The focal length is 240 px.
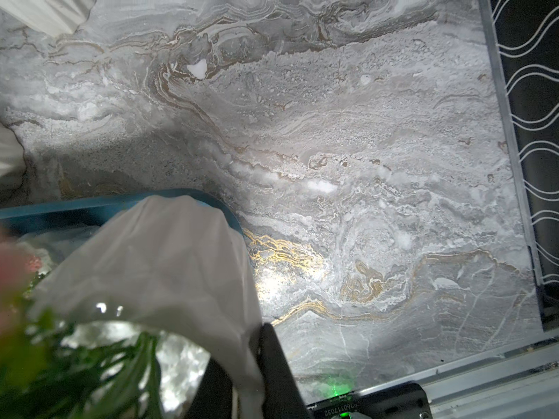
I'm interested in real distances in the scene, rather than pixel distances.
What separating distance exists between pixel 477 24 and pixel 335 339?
0.37 m

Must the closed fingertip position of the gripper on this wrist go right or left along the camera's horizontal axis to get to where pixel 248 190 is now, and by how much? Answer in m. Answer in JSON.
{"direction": "left", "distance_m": 0.024}

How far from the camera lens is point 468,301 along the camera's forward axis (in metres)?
0.32

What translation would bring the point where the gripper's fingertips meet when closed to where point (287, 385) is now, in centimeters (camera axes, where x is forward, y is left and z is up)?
(-2.9, -1.4, 0.4)

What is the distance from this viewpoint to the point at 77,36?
0.22 metres

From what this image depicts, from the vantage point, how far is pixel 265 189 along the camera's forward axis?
26.7 cm

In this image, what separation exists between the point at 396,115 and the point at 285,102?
124mm

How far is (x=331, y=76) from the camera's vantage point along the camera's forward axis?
264 mm

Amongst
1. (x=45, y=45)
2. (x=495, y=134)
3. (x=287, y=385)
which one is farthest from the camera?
(x=495, y=134)

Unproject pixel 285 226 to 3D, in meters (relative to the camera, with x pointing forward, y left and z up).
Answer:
(0.275, -0.005, -0.018)

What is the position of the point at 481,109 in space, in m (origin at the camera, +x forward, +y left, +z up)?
(0.294, -0.224, 0.105)

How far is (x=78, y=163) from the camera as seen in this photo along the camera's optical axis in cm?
23.5

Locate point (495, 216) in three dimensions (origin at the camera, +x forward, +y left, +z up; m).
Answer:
(0.311, -0.250, -0.007)

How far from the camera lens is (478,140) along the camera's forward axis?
298 millimetres

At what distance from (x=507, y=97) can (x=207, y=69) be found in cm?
33.0

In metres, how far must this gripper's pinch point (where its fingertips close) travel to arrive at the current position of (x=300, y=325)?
0.22

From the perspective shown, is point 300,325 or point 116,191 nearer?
point 116,191

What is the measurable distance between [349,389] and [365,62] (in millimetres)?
363

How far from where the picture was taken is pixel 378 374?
313 mm

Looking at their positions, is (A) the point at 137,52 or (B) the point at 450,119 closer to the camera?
(A) the point at 137,52

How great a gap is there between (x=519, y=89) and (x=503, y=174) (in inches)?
3.32

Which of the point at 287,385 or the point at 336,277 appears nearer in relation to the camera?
the point at 287,385

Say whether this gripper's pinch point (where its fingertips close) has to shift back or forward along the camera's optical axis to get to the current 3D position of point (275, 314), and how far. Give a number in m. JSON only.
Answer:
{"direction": "forward", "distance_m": 0.191}

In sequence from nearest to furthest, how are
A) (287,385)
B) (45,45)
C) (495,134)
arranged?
(287,385), (45,45), (495,134)

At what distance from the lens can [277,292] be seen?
28.3 cm

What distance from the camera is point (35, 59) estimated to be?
8.51 inches

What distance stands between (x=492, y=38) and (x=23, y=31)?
0.50 metres
